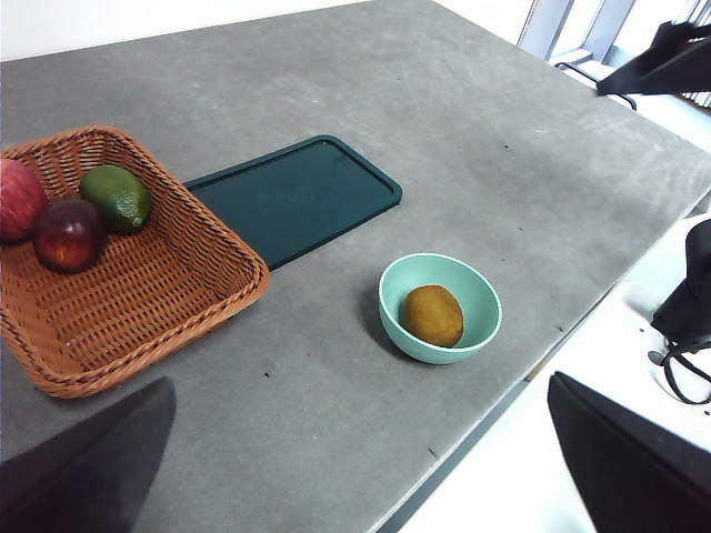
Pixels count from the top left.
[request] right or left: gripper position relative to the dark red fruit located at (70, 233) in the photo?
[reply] right
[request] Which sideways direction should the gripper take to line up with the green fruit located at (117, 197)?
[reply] left
